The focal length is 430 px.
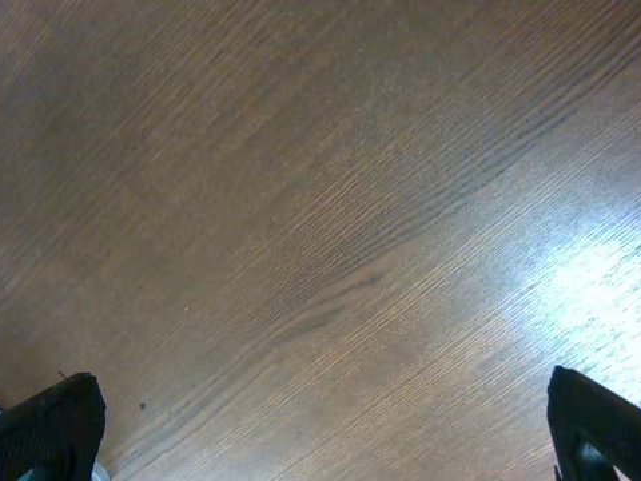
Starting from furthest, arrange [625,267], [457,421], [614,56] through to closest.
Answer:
1. [457,421]
2. [625,267]
3. [614,56]

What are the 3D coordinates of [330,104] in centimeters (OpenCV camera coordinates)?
(0.7, -9.1, 29.1)

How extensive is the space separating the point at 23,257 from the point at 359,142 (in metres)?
0.263

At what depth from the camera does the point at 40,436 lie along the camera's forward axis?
0.073m

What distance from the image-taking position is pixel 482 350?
0.319 meters

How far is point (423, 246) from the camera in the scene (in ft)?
1.005

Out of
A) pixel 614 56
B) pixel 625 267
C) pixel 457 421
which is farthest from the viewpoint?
pixel 457 421

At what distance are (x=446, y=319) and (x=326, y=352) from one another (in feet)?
0.298

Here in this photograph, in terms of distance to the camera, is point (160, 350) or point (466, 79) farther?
point (160, 350)

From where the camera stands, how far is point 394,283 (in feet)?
1.024

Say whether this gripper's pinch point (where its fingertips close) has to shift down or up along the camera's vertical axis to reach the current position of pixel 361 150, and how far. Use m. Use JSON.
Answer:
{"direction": "up", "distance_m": 0.096}

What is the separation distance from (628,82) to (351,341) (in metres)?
0.252

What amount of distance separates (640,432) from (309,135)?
254 mm

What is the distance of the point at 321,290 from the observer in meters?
0.315

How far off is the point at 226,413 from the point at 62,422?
0.276m

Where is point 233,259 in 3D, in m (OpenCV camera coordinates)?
(-0.063, 0.014, 0.313)

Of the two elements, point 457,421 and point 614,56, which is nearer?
point 614,56

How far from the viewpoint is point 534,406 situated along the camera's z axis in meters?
0.326

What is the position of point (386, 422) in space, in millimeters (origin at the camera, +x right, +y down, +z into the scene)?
(50, 139, 332)

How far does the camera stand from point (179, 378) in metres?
0.331

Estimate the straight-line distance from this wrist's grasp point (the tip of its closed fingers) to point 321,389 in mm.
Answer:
247

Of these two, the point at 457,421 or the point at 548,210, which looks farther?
the point at 457,421

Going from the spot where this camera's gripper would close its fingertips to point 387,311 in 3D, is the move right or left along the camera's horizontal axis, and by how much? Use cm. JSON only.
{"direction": "right", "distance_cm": 5.2}

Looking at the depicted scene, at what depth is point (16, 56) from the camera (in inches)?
11.47

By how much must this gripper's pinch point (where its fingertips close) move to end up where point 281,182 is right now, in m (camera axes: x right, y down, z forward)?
(-0.025, -0.075, 0.207)

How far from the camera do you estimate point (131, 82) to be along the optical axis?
29.2 centimetres

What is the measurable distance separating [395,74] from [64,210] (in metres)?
0.253
